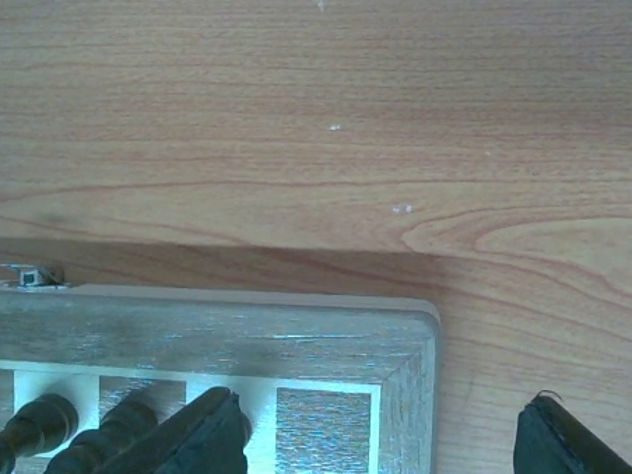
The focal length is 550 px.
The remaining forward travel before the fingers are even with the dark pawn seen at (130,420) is 57 millimetres.
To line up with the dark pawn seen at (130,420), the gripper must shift left.
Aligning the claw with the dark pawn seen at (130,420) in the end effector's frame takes 81 millimetres left and 58 millimetres down.
